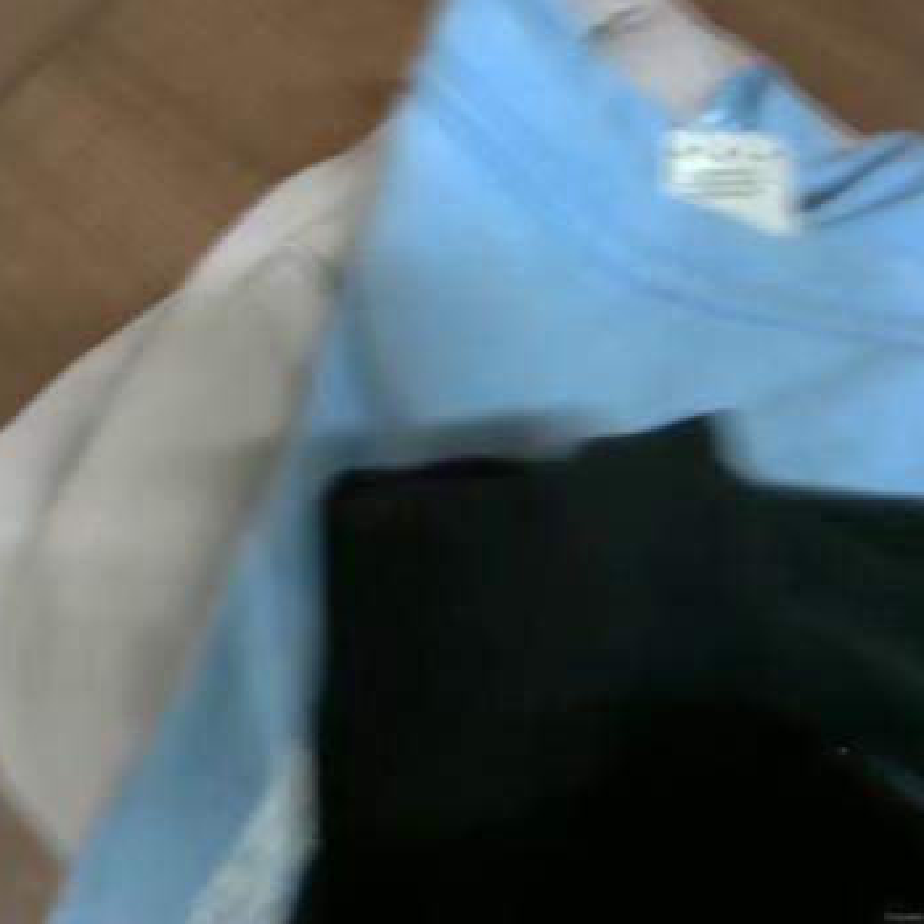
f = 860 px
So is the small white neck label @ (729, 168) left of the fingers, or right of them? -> right
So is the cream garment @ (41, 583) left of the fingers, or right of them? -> left
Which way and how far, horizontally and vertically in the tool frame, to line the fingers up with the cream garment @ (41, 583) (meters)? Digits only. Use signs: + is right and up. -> (-0.079, -0.034)
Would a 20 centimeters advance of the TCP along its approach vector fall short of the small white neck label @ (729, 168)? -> No
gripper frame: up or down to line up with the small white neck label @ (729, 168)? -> up
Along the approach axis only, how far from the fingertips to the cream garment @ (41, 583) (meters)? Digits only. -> 0.089
